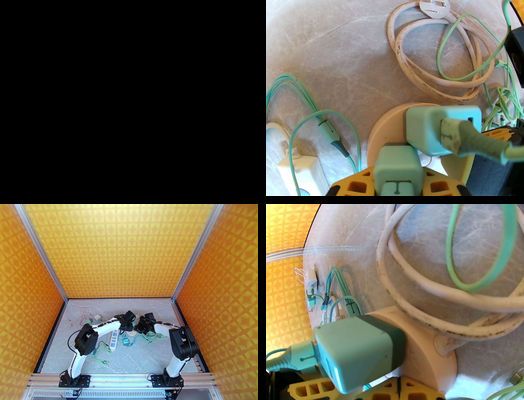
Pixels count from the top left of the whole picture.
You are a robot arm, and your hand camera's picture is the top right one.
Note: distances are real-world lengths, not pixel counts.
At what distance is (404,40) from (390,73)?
41mm

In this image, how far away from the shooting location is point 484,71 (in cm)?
15.3

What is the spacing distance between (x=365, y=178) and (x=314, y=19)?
17.2 cm

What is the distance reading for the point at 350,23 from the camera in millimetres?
123

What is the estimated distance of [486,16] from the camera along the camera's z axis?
159 millimetres

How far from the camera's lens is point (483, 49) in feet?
0.507

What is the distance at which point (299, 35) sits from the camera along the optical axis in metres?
0.112

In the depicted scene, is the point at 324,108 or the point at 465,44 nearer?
the point at 324,108

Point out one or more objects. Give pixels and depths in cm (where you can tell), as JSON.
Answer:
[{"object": "round beige socket", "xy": [387, 132], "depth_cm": 10.1}, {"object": "dirty white cord", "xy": [421, 74]}, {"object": "teal adapter", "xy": [438, 127], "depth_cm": 6.8}, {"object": "green plug", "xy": [398, 169], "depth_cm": 6.0}, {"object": "marble table", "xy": [330, 64], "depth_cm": 12.1}]

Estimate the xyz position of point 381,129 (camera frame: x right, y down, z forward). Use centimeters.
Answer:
(-1.1, 1.9, 10.1)

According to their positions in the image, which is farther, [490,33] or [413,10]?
[490,33]

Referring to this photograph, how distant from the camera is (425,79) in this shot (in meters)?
0.135

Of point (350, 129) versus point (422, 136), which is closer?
point (422, 136)

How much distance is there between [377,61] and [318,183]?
13.8cm

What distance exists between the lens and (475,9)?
0.503 feet

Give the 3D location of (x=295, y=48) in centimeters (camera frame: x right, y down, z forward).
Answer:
(-11.6, -6.3, 11.2)

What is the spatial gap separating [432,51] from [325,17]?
0.132m

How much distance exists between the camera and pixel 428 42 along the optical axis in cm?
13.9
